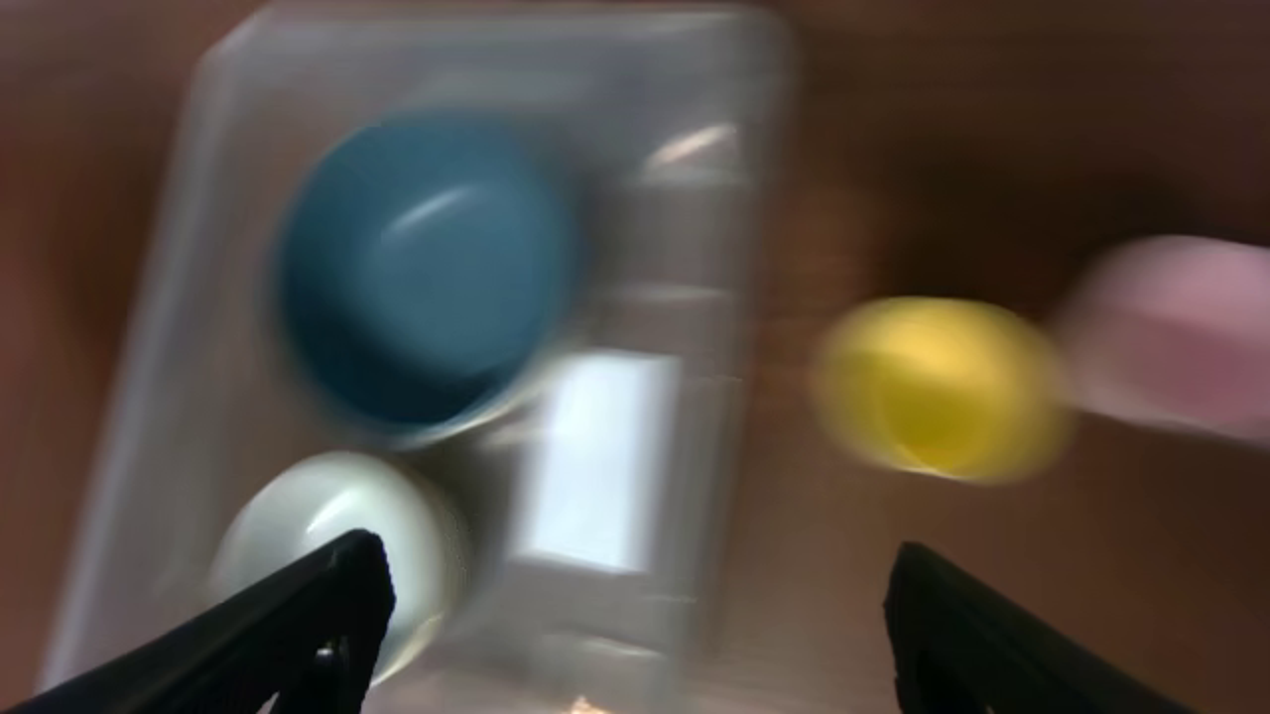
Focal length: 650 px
> Which one is farther, camera-wise: the blue bowl at x=429, y=264 or the yellow bowl at x=937, y=375?
(A) the yellow bowl
(B) the blue bowl
B
> I'm curious how wide the blue bowl at x=429, y=264 is.
(A) 34.7 centimetres
(B) 16.4 centimetres
(C) 3.6 centimetres
(D) 7.7 centimetres
B
> Check whether the yellow bowl at x=937, y=375 measures more than 4 centimetres from side to side.
(A) Yes
(B) No
A
